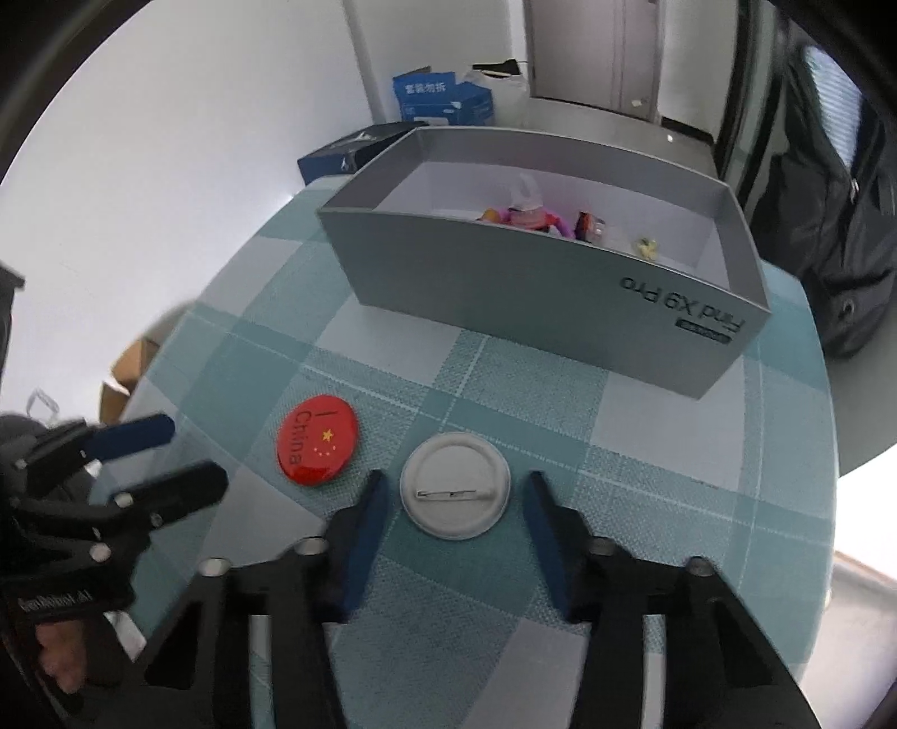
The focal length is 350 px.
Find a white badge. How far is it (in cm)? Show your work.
Position in the image: (456, 485)
Edges: (400, 486), (511, 486)
Size in the image = 511 − 400 = 111 px
Real size ≈ 4.3 cm
Depth = focal length × real size / size in the image = 350 × 4.3 / 111 = 13.6 cm
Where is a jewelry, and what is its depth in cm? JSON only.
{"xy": [527, 216], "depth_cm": 15.8}
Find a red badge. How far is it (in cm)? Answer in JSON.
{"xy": [317, 439], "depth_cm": 13.8}
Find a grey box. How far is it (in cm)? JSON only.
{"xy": [539, 292], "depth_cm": 12.3}
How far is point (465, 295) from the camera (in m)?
0.14
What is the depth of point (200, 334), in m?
0.19
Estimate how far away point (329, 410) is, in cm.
14.5
